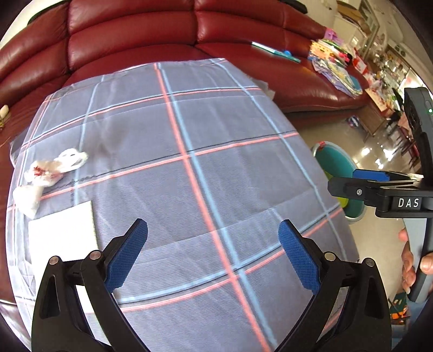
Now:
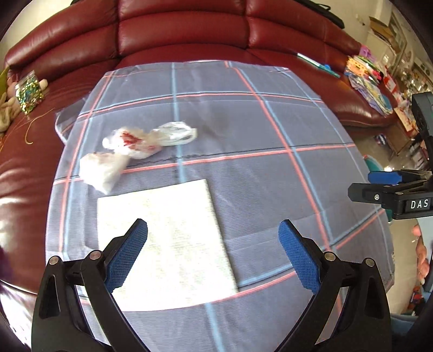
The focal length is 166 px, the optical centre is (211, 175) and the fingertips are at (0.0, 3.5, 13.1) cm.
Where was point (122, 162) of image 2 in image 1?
[36, 191]
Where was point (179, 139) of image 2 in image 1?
[71, 165]
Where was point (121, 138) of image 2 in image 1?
[33, 171]
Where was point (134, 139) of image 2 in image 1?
[40, 171]
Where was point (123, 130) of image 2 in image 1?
[34, 164]
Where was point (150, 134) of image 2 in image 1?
[53, 163]
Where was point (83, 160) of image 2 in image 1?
[15, 192]
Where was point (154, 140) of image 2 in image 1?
[55, 169]
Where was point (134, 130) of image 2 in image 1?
[42, 162]
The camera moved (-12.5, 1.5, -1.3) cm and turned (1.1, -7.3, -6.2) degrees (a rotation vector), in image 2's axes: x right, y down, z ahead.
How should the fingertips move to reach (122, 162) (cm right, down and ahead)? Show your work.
In image 1: (36, 191)
Lens distortion: too large to triangulate
Depth ≈ 18.0 cm
Right of the camera ≈ -10.7 cm
Down from the camera ≈ -1.7 cm
From the fingertips = (right, down, depth) − fingertips = (-10.7, -1.7, 18.0) − (0.0, 3.5, 13.1) = (-10.7, -5.2, 4.9) cm
Is that point where the fingertips would close? no
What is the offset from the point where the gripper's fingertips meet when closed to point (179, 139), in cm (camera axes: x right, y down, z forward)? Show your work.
In image 1: (71, 165)
Lens distortion: too large to triangulate
Depth ≈ 20.5 cm
Right of the camera ≈ -4.1 cm
Down from the camera ≈ -4.6 cm
From the fingertips = (right, down, depth) − fingertips = (-4.1, -4.6, 20.5) − (0.0, 3.5, 13.1) = (-4.1, -8.1, 7.4) cm
Is that point where the fingertips would close? no
